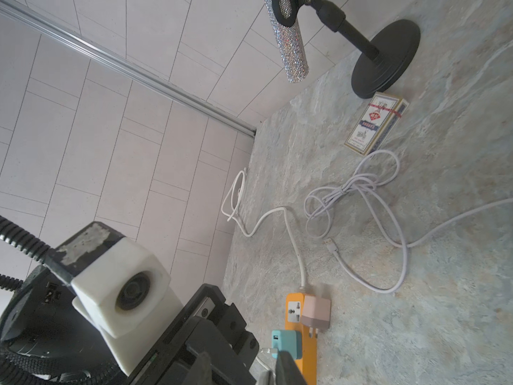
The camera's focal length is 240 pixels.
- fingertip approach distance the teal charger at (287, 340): 0.206 m
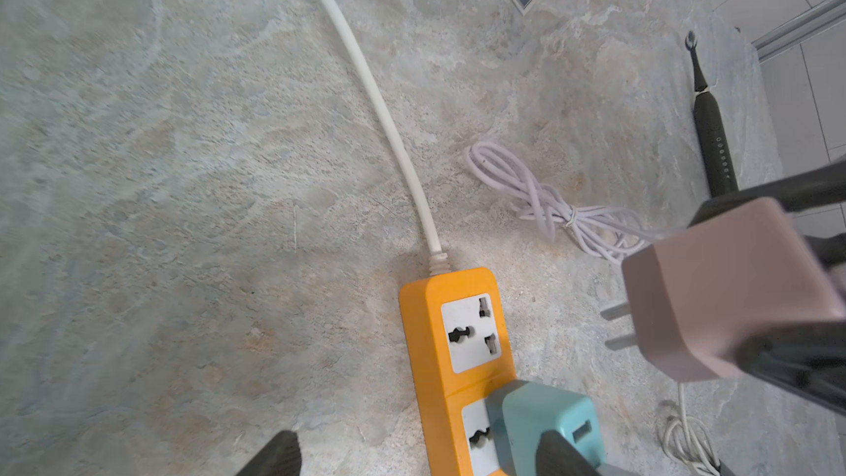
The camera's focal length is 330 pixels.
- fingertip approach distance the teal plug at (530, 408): 0.039 m
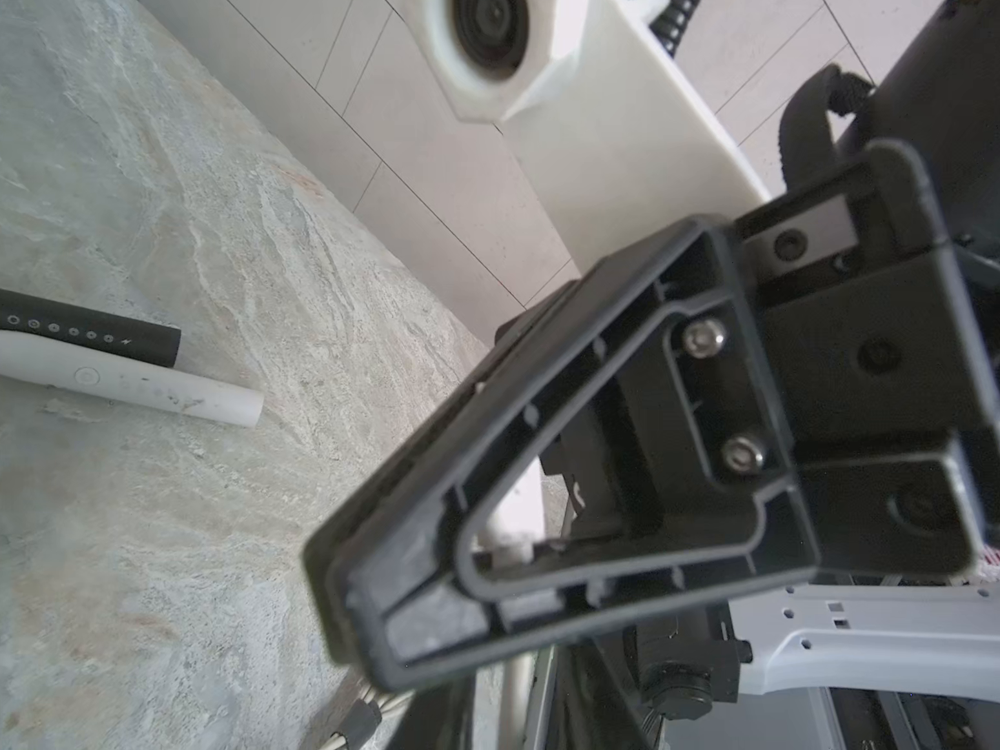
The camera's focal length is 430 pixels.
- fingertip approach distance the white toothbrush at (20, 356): 0.142 m
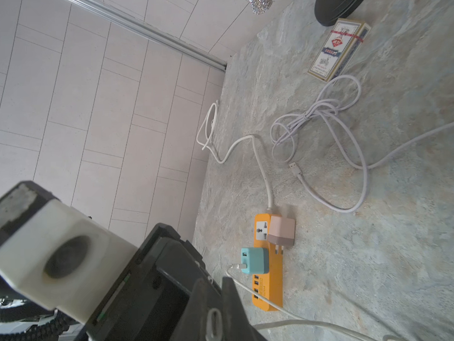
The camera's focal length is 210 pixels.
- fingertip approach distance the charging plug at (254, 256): 0.209 m
